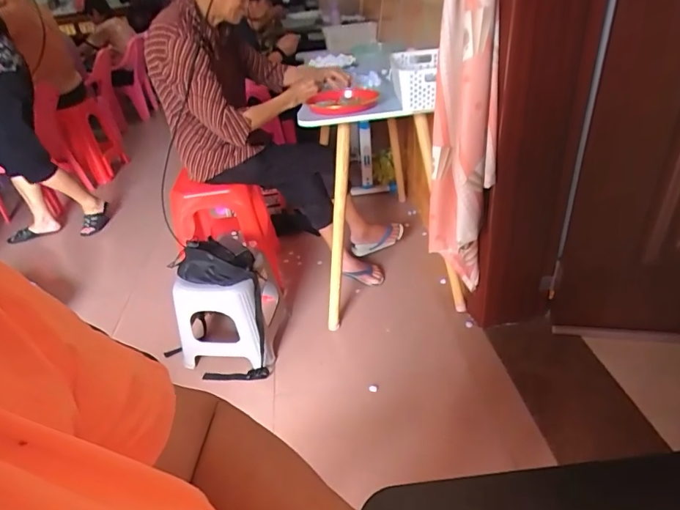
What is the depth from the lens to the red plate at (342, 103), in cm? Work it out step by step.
Edge pixels: (306, 104), (378, 98)
True span across the view: about 22.0 cm
Span in pixels = sqrt((378 - 306)^2 + (104 - 98)^2) = 72 px
Focal length: about 450 px
Distance from the camera = focal length * true span / span in pixels = 450 * 22.0 / 72 = 137.5 cm
